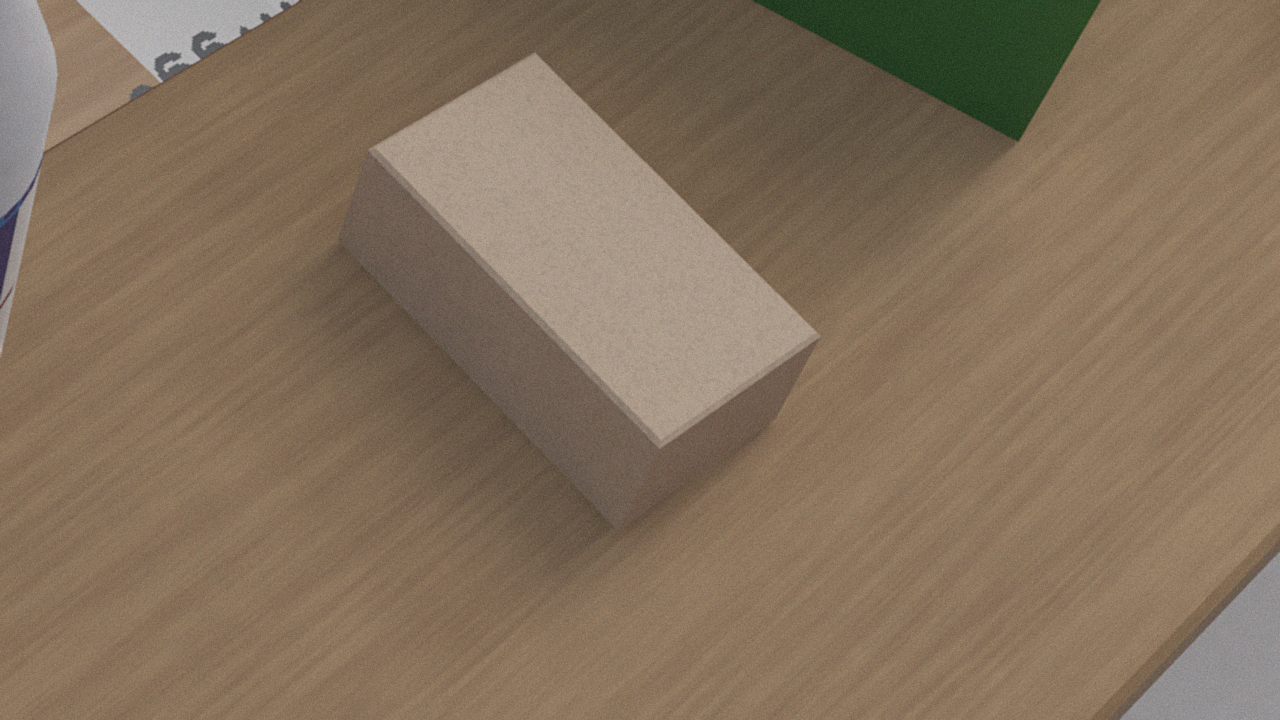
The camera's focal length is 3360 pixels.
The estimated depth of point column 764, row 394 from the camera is 21.4 inches.
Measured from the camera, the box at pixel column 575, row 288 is 21.0 inches away.
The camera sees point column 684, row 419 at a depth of 20.6 inches.
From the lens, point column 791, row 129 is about 23.6 inches away.
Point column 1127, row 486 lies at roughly 22.6 inches from the camera.
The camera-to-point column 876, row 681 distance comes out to 21.1 inches.
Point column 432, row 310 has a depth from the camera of 21.5 inches.
